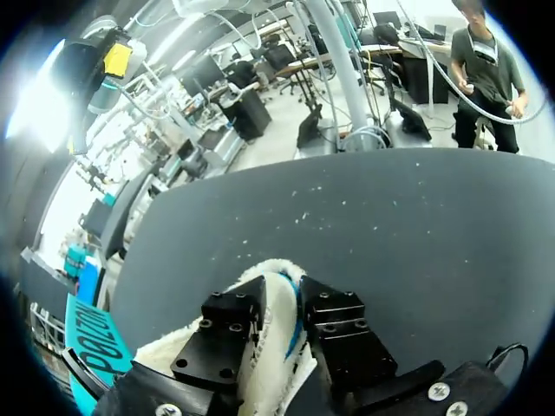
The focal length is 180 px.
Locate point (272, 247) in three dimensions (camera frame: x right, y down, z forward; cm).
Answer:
(-1.1, 3.6, 19.0)

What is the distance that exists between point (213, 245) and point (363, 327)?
21.0 centimetres

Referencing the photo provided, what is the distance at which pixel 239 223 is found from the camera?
0.23 metres

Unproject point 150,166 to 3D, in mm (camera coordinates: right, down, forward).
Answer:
(-900, -315, 980)

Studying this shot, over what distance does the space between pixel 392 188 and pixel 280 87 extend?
12.643ft

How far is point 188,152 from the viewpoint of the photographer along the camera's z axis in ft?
6.71

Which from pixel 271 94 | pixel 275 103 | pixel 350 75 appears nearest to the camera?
pixel 350 75

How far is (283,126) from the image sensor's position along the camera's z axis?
199.4cm

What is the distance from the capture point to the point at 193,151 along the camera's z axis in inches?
80.86

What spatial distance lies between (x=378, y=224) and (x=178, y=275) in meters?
0.27

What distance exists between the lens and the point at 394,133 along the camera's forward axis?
784 mm

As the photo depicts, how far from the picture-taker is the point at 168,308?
20.2 cm

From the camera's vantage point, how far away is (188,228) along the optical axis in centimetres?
28.4

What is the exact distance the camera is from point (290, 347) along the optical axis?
0.09 m

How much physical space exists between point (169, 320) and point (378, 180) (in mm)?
324

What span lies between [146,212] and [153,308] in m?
0.36

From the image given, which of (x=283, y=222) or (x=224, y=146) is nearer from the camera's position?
(x=283, y=222)

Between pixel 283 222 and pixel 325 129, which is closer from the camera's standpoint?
pixel 283 222

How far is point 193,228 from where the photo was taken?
0.905 feet

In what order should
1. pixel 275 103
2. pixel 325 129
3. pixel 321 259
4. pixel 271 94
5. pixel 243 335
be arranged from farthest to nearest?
pixel 271 94, pixel 275 103, pixel 325 129, pixel 321 259, pixel 243 335

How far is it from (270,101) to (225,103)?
4.431 ft

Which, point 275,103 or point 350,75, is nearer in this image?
point 350,75

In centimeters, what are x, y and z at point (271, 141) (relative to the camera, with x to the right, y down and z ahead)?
(-11.9, -76.9, 186.8)
